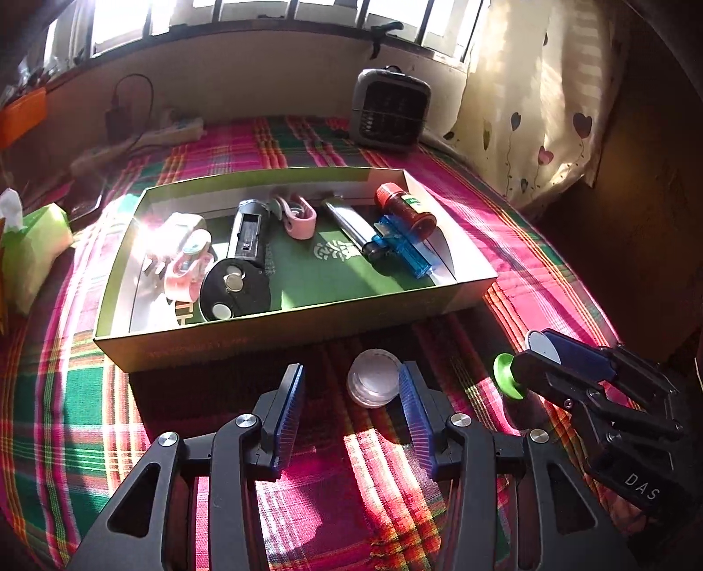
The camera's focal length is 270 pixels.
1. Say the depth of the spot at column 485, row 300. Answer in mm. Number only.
198
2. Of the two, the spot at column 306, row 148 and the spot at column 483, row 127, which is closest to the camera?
spot at column 306, row 148
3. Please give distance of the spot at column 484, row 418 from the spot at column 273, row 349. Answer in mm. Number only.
127
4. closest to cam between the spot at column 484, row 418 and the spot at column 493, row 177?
spot at column 484, row 418
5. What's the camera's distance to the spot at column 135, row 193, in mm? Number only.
210
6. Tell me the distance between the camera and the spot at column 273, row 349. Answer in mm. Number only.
137
